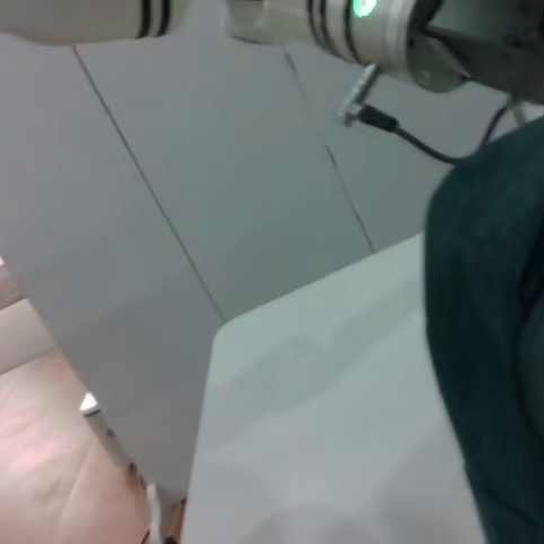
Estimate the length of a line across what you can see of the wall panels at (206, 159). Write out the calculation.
True span ≈ 31.7 cm
Endpoints: (152, 187), (304, 111)
Apparent span = √((304 − 152)² + (187 − 111)²) = 170 px
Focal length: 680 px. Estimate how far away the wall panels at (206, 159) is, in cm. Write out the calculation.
Depth = focal length × true span / apparent span = 680 × 31.7 / 170 = 126.8 cm
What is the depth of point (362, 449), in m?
0.404
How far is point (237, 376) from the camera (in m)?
0.555
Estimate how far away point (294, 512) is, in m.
0.379
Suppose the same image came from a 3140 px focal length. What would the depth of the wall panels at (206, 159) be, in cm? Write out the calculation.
Depth = focal length × true span / apparent span = 3140 × 31.7 / 170 = 585.5 cm
